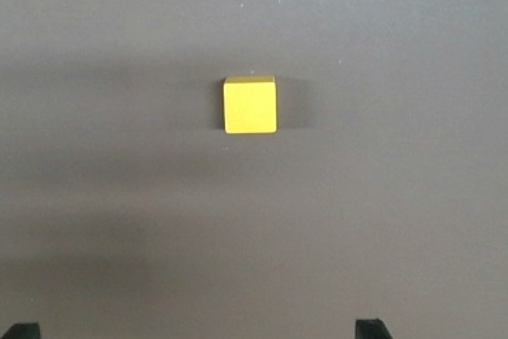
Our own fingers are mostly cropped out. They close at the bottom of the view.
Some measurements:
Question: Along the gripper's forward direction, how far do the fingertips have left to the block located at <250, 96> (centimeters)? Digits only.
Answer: 36.0

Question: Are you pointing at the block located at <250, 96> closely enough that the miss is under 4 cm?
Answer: Nope

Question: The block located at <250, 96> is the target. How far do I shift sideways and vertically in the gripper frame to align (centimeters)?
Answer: 3.0 right, 5.7 up

